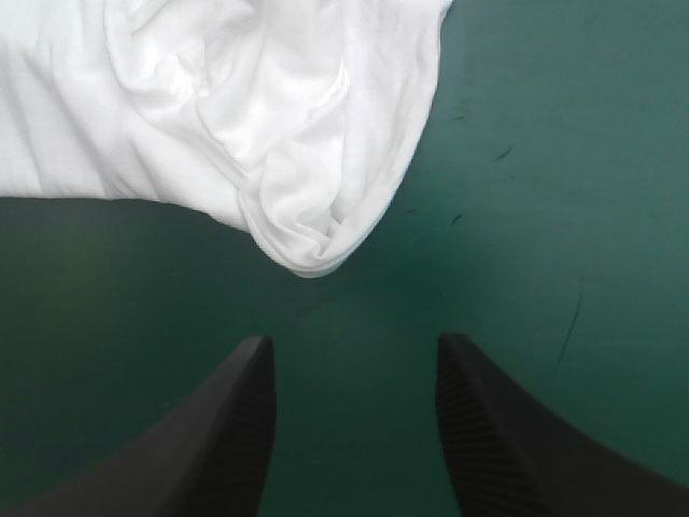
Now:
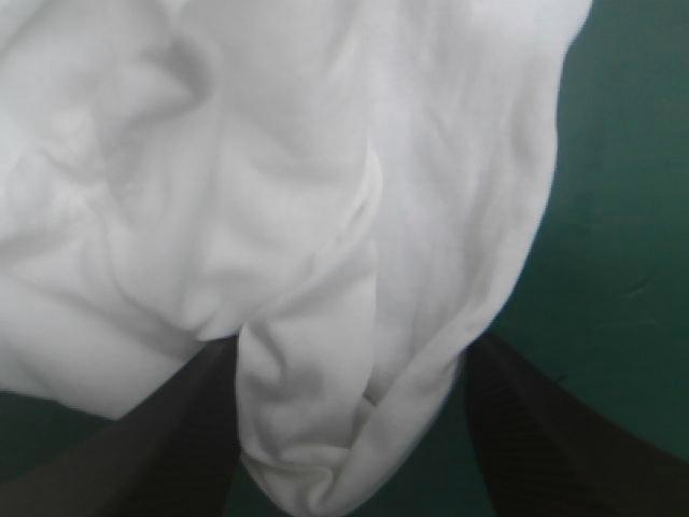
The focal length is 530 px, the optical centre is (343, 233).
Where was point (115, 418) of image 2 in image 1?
[197, 212]
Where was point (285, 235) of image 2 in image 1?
[302, 104]
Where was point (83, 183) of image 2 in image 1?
[197, 78]
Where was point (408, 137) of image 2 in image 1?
[372, 58]
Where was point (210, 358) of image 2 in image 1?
on the gripper
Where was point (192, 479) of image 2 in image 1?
on the gripper
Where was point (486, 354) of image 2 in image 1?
on the gripper
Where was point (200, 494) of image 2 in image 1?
on the gripper
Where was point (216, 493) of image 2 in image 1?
on the gripper
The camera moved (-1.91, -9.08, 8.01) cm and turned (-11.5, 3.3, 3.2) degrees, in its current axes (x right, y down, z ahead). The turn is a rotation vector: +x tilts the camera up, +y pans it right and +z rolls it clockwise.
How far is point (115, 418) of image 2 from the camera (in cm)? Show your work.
In image 1: (197, 212)
Lens distortion: small
With the camera's turn undone = (197, 212) rotated by (11.5, -3.3, -3.2) degrees = (155, 111)
Shift in y = 111 - 418 = -307 px
Pixels from centre = 111 - 233 = -122 px
Depth = (focal length × move down - pixels from centre × move ahead) / shift = (530 × (-9.08) - (-122) × 8.01) / (-307) = (-4812.4 - (-977.22)) / (-307) = -3835.18 / (-307) = 12.5 cm
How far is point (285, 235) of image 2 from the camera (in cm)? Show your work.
In image 1: (302, 104)
Lens distortion: small
With the camera's turn undone = (302, 104) rotated by (11.5, -3.3, -3.2) degrees = (256, -14)
Shift in y = -14 - 235 = -249 px
Pixels from centre = -14 - 233 = -247 px
Depth = (focal length × move down - pixels from centre × move ahead) / shift = (530 × (-9.08) - (-247) × 8.01) / (-249) = (-4812.4 - (-1978.47)) / (-249) = -2833.93 / (-249) = 11.4 cm
